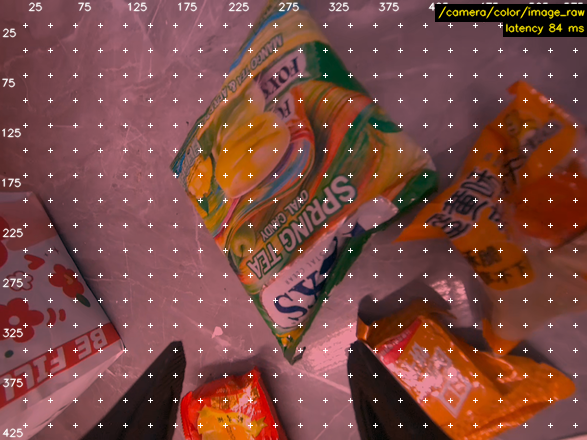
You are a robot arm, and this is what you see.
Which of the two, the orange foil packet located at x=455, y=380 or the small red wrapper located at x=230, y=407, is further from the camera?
The small red wrapper
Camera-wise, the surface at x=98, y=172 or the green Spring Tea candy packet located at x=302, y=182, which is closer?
The green Spring Tea candy packet located at x=302, y=182
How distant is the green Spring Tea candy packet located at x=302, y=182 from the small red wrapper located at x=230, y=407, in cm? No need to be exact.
16 cm
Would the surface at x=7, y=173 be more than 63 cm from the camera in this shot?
No
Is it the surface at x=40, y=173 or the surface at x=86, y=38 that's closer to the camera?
The surface at x=86, y=38
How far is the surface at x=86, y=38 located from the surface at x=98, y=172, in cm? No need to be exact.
11 cm
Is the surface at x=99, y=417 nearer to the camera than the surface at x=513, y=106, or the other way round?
The surface at x=513, y=106
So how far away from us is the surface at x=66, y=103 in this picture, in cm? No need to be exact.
22 cm
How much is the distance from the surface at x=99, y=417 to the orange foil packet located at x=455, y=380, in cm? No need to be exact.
38 cm
